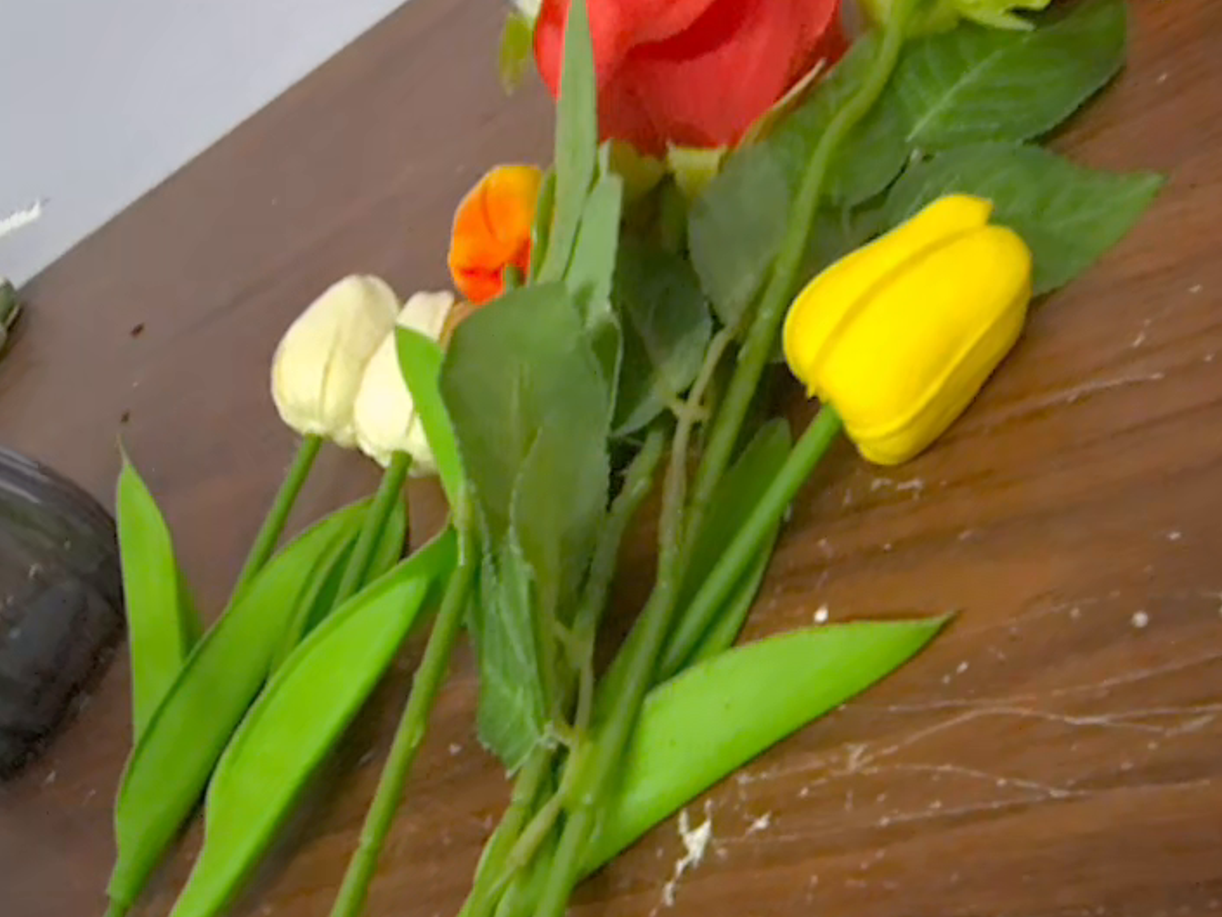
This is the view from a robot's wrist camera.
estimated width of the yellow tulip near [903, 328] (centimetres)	4.3
